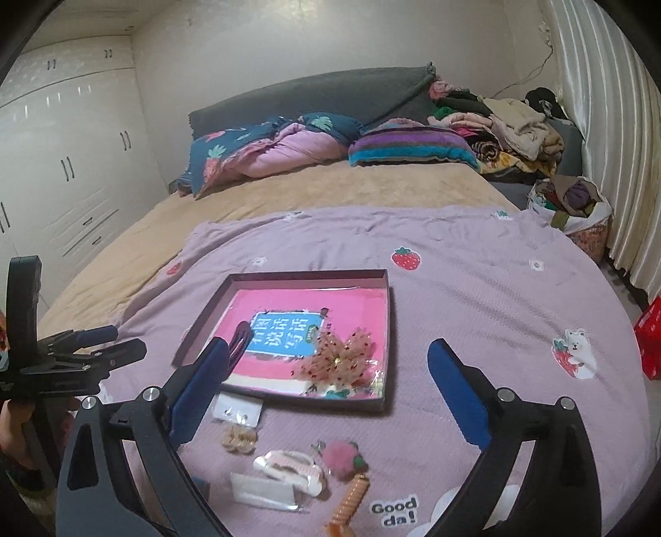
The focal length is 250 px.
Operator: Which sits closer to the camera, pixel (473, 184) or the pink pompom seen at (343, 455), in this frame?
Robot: the pink pompom seen at (343, 455)
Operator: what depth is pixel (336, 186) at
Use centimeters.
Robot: 90.9 centimeters
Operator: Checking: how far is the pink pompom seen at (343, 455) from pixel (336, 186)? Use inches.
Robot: 34.1 inches
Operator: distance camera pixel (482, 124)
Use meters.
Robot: 1.160 meters
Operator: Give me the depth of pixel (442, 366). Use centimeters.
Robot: 9.7 centimeters
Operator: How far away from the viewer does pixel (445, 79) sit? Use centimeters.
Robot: 142.3 centimeters
